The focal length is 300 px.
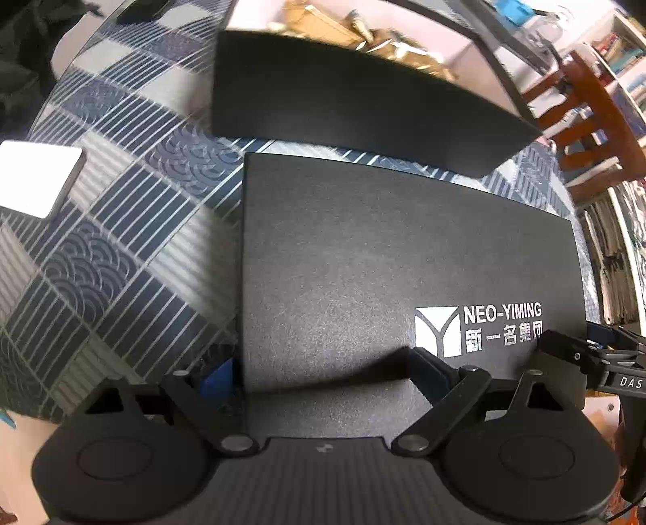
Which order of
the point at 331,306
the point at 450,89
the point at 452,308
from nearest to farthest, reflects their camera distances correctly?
the point at 331,306 < the point at 452,308 < the point at 450,89

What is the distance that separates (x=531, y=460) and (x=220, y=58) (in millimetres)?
248

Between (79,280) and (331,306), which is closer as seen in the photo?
(331,306)

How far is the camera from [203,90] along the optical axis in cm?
25.0

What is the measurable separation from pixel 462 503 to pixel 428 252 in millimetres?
142

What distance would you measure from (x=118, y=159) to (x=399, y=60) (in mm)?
299

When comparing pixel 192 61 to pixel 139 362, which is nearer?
pixel 139 362

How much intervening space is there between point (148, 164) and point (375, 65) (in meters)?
0.20

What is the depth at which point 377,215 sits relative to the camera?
0.16 meters

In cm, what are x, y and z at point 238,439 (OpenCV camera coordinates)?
(-2.0, 3.6, 6.1)

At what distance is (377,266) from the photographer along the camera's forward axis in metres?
0.15

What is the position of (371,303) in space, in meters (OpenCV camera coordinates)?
(0.024, 0.010, 0.149)

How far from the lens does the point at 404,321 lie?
0.503ft

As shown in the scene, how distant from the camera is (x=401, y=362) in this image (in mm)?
149

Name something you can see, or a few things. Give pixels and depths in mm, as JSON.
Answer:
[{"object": "flat black box lid", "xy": [384, 263], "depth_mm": 155}, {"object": "open black box", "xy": [343, 101], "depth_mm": 210}]

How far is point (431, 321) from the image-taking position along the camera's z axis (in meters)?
0.16

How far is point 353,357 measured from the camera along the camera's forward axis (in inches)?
5.57

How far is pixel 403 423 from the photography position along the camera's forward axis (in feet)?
0.47
